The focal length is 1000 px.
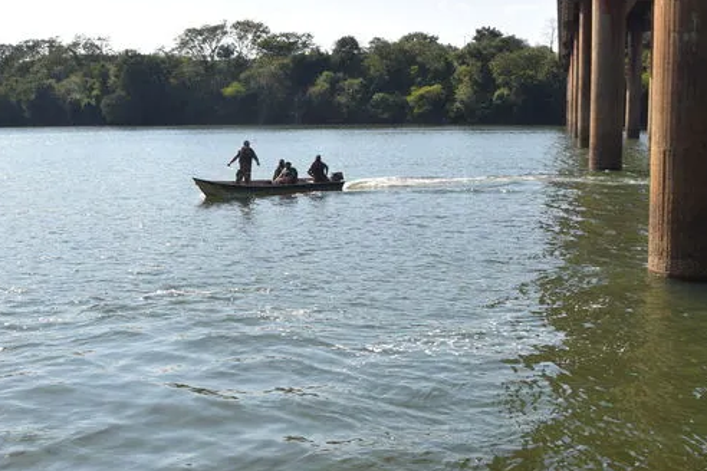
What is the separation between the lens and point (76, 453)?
283 inches

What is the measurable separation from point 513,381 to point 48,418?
3.98 metres

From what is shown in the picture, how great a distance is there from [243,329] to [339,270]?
4.37 m

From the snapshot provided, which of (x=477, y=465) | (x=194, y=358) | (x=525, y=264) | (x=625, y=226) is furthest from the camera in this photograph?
(x=625, y=226)

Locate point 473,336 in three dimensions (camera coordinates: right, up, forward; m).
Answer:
(1.26, -1.07, 10.61)

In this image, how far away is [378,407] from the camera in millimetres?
8206

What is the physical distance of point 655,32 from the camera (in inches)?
482

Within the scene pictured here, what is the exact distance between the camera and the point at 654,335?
10.3 meters

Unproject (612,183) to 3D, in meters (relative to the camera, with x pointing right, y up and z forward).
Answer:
(7.54, 1.53, 29.64)

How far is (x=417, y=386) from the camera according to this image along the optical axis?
8760mm

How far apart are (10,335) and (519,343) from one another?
18.6 feet

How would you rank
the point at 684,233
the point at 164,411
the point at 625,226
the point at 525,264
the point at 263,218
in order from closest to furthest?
the point at 164,411
the point at 684,233
the point at 525,264
the point at 625,226
the point at 263,218

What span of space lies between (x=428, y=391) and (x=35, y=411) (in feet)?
10.9

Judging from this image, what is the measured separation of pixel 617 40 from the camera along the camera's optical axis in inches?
1241

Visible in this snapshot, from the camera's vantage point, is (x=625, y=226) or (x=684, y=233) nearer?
(x=684, y=233)

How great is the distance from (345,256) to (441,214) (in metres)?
6.71

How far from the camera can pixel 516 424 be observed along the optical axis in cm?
764

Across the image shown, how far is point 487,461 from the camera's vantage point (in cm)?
687

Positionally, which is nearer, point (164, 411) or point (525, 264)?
point (164, 411)

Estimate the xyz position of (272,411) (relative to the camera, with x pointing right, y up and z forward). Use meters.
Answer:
(-0.67, -1.44, 8.15)

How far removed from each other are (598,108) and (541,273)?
1907cm

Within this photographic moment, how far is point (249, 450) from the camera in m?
7.22
